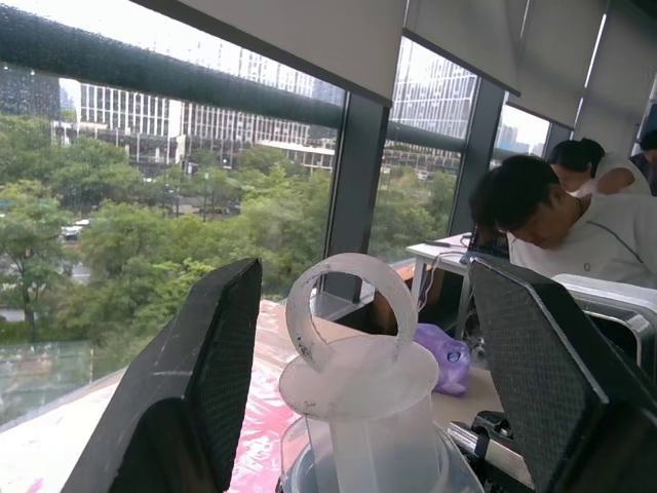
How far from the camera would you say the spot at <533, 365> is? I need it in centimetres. Roughly 7.4 centimetres.
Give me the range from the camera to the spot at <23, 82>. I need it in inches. Looks like 26.3 inches.
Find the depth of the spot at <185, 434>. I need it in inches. 2.4 inches.
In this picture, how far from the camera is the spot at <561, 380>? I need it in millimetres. It's about 66 millimetres away.
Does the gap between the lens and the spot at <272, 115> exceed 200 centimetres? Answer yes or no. No
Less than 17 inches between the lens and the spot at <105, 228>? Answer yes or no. No
